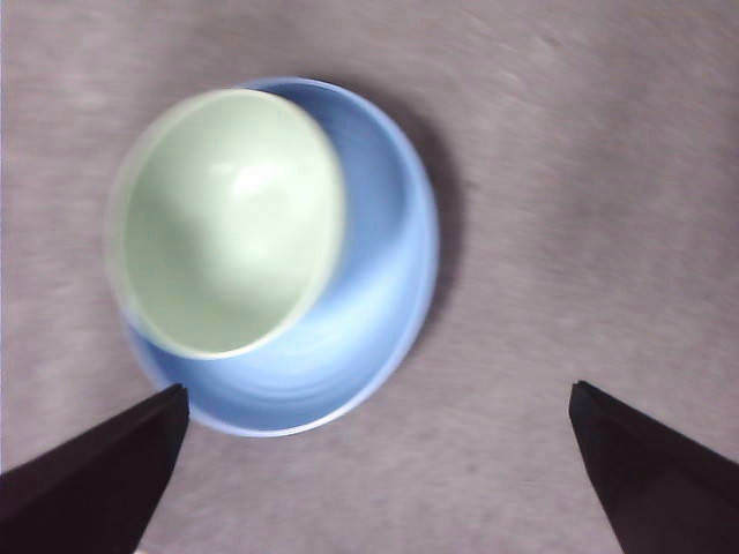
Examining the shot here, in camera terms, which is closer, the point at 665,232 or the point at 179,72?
the point at 665,232

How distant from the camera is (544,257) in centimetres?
26.7

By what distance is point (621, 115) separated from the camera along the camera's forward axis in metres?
0.26

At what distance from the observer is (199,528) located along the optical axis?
324 mm

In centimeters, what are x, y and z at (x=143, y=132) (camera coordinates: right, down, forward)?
(-16.2, -9.9, 36.2)

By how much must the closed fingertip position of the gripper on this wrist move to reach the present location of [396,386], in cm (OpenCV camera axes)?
(0.9, 3.2, 16.6)

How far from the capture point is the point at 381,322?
0.29 meters

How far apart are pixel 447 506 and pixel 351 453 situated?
5.9cm

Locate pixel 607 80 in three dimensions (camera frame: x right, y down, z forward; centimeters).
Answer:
(11.5, -9.8, 26.3)

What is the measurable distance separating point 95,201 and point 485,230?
0.28 meters

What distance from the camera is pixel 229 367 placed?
0.32 meters

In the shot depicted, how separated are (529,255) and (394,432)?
12.0 centimetres

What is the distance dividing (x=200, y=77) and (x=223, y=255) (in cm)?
12.4

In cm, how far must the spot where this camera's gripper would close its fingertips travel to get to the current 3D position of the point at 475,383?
16.1

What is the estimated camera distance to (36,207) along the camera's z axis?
0.39m

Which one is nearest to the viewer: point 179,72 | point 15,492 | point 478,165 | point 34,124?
point 15,492

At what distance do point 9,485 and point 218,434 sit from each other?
10.19 inches

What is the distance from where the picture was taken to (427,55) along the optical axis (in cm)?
29.6

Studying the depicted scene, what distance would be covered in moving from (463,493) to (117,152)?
12.54 inches

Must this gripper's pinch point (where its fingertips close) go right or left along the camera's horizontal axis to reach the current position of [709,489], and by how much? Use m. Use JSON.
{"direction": "right", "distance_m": 0.048}

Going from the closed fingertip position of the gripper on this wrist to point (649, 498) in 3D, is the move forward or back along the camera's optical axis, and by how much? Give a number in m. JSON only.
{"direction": "back", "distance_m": 0.031}

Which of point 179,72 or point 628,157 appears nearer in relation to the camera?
point 628,157

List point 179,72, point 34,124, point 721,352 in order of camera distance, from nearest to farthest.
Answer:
point 721,352, point 179,72, point 34,124

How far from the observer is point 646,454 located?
0.302 feet

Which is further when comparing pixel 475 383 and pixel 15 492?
pixel 475 383

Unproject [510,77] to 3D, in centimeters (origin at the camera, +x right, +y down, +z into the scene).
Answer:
(7.1, -10.6, 27.9)

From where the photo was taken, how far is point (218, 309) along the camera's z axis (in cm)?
30.2
